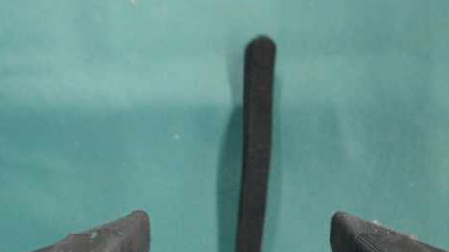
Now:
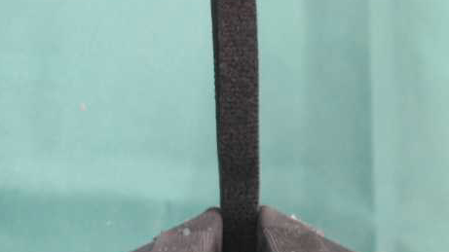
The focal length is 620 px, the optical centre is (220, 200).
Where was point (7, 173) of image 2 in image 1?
[57, 89]
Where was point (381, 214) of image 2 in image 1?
out of view
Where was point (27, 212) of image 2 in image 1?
[85, 131]
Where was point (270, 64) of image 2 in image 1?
out of view
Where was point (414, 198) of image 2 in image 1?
out of view
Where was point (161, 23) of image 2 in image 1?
out of view
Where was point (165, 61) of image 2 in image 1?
out of view
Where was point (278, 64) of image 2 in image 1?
out of view
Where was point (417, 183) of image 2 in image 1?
out of view
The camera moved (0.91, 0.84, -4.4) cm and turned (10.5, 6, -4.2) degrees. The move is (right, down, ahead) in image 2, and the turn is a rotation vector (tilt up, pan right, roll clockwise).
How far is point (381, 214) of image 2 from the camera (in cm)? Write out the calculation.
In image 1: out of view, so can't triangulate
Depth ~ 34.3 cm
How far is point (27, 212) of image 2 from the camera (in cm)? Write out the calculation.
In image 1: (85, 131)
Lens distortion: small
Without the rotation = (85, 131) rotated by (-10.5, -6, 4.2) degrees = (17, 232)
Parallax in y = 232 - 212 = 20 px
Pixels from centre = 232 - 200 = 32 px
Depth = (focal length * move down - pixels from centre * move ahead) / parallax = (620 * 0.84 - 32 * (-4.4)) / 20 = (520.8 - (-140.8)) / 20 = 661.6 / 20 = 33.1 cm
